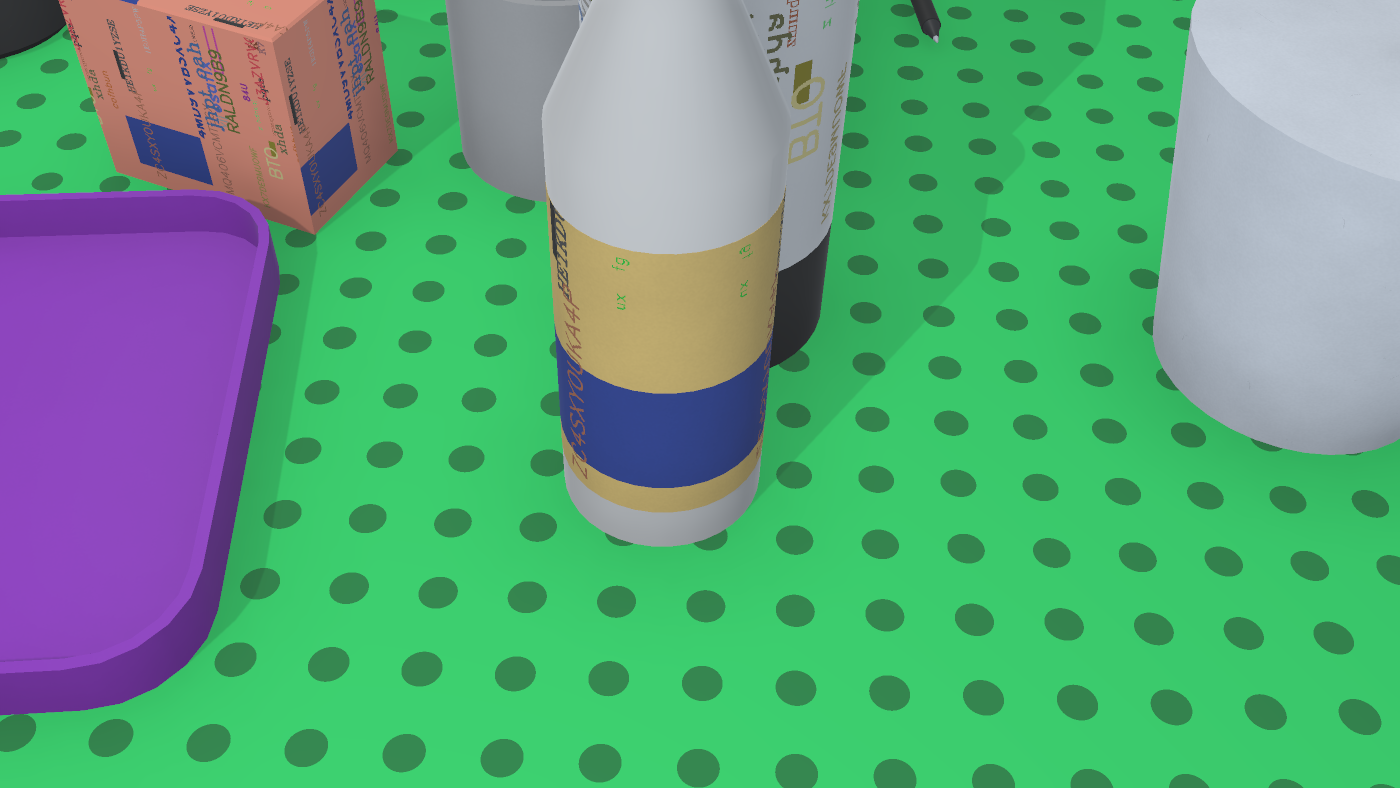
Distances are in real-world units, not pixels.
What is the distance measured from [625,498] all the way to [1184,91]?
0.191 metres

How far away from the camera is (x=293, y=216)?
0.469 m

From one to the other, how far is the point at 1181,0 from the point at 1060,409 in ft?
0.870

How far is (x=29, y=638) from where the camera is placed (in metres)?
0.353

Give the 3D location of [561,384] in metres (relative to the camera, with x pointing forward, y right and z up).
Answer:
(0.363, -0.036, 0.002)

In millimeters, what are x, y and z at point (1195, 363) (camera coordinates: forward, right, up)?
(416, 149, 9)

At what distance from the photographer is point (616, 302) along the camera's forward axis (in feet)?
1.050

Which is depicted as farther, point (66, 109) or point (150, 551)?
point (66, 109)

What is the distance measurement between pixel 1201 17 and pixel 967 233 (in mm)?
124

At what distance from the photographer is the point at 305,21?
429mm

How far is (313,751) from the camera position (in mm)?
336

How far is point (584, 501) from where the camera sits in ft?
1.259

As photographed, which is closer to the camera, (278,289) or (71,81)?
(278,289)

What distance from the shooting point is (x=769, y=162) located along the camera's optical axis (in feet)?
0.995

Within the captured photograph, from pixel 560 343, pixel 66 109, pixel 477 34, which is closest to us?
pixel 560 343

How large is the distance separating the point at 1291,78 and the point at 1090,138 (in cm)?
16.9

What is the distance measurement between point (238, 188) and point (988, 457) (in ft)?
0.871

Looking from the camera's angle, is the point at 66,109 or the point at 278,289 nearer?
the point at 278,289

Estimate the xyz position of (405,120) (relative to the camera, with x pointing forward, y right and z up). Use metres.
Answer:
(0.520, -0.111, 0.103)

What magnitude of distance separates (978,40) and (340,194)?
0.879 feet

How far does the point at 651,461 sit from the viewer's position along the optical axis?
0.357 m

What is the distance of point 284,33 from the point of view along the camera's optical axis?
1.382 ft

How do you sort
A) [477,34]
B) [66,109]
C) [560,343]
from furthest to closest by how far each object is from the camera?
1. [66,109]
2. [477,34]
3. [560,343]
